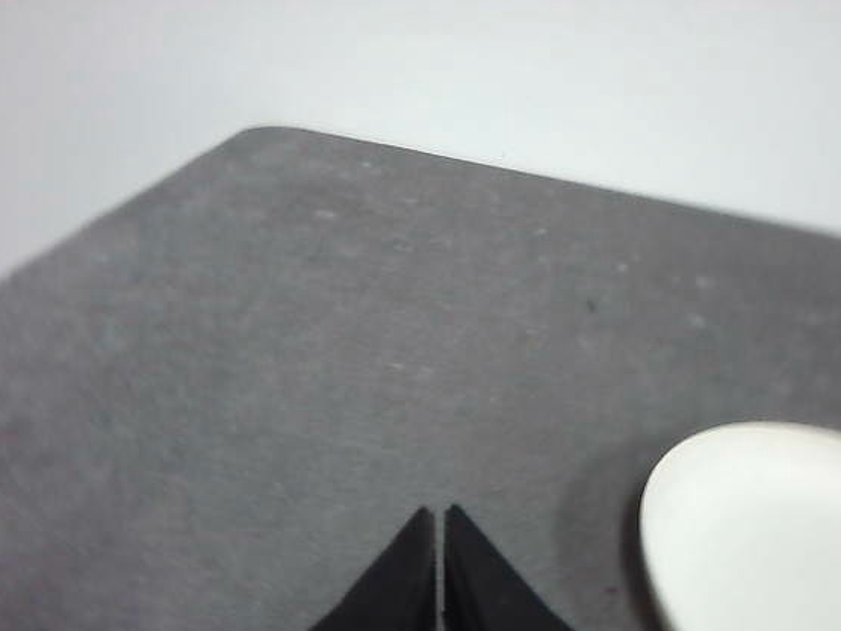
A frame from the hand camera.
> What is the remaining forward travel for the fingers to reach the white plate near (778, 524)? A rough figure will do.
16 centimetres
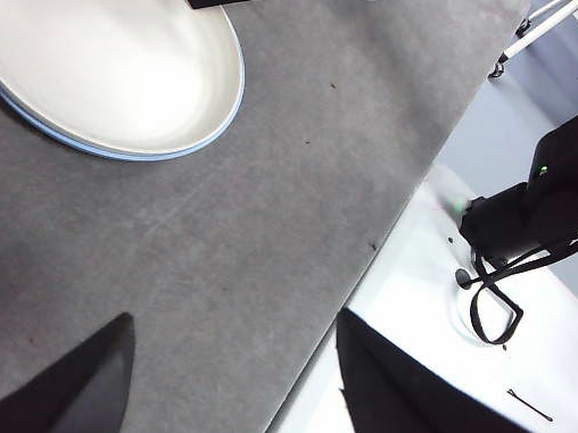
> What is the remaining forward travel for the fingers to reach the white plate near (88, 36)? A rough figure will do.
29 centimetres
